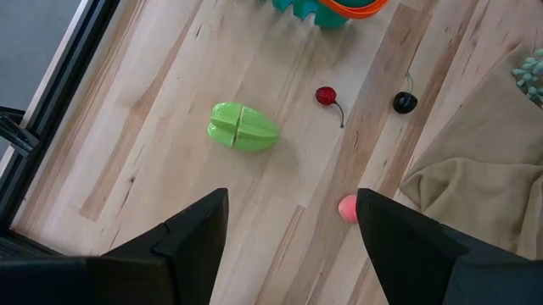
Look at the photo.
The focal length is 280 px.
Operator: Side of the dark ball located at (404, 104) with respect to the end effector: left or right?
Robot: Right.
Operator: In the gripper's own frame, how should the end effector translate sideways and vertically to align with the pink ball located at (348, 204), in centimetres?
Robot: 7.3 centimeters right / 10.1 centimeters down.
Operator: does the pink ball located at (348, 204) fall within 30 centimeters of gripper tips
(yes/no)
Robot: Yes.
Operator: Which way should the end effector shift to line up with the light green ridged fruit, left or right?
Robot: Left.
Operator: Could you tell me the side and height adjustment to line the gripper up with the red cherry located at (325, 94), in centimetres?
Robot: 4.9 centimeters right / 1.3 centimeters up.
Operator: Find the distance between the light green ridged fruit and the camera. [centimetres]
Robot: 28.9 centimeters.
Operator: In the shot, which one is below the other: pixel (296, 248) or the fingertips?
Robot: Pixel (296, 248).
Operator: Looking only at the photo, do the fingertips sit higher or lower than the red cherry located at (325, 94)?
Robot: Lower.
